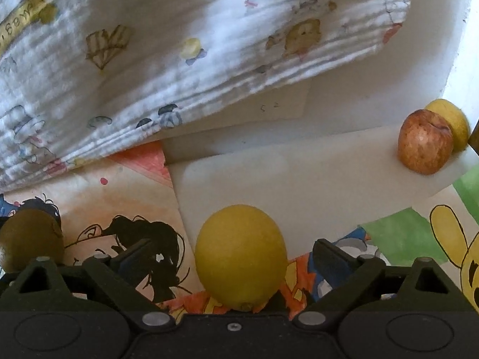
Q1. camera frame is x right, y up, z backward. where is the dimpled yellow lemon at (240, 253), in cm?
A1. (0.3, -3.7, -13.0)

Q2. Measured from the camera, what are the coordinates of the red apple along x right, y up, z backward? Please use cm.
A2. (18.1, 4.0, -20.1)

